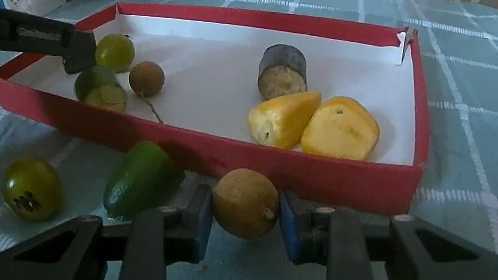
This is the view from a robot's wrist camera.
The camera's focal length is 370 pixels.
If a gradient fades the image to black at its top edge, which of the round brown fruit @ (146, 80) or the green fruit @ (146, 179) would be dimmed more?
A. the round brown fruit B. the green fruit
A.
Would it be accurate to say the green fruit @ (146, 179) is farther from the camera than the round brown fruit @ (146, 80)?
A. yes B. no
B.
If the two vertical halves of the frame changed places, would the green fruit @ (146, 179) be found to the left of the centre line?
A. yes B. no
B.
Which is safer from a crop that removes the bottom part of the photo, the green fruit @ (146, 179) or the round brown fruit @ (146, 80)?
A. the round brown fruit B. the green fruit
A.
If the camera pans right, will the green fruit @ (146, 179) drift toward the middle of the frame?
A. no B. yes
A.
